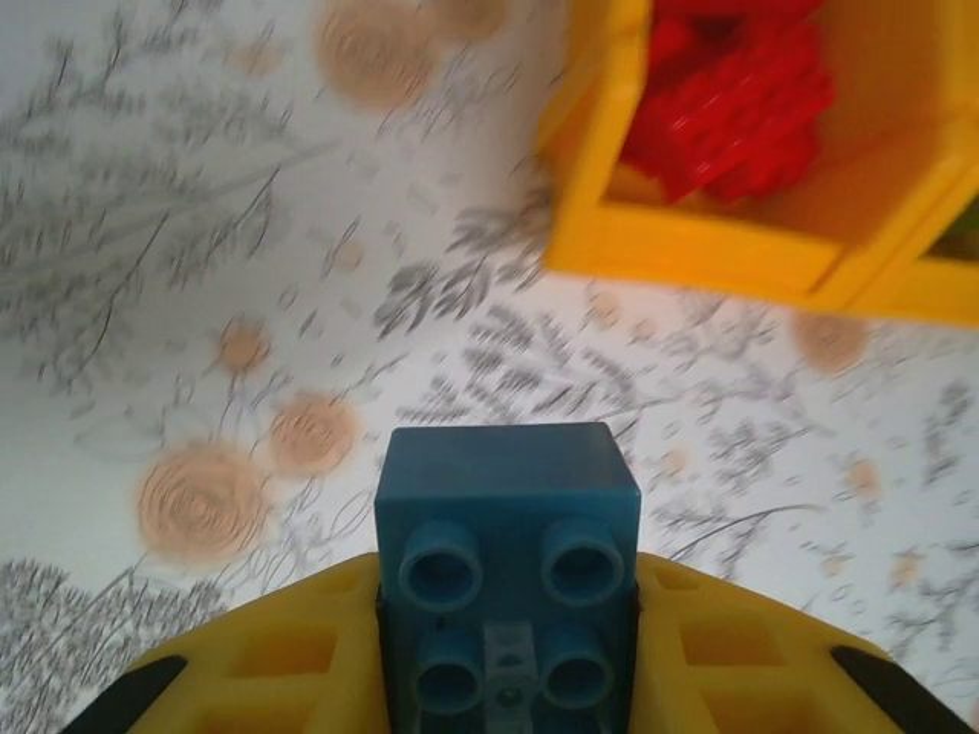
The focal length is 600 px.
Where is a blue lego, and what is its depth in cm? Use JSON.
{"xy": [508, 523], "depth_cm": 7.4}
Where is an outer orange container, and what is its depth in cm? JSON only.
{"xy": [842, 243], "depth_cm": 21.4}
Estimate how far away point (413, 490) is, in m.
0.07
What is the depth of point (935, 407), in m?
0.27
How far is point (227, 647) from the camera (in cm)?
6.5
